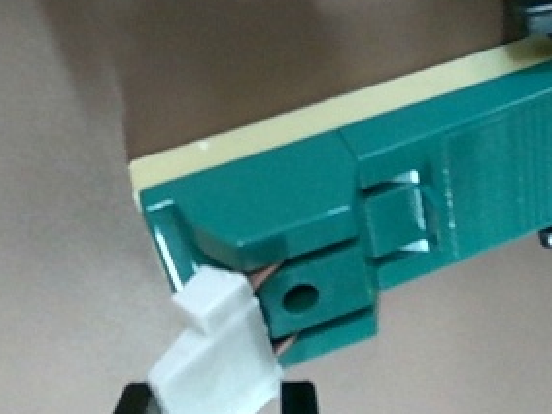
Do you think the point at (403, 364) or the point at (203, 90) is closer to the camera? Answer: The point at (203, 90)
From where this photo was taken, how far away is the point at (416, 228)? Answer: 0.193 meters
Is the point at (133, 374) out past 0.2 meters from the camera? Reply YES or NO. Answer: YES
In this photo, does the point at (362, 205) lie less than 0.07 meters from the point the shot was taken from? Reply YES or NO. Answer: NO
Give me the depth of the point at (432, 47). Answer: 0.201 meters
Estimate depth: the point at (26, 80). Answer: 0.179 meters
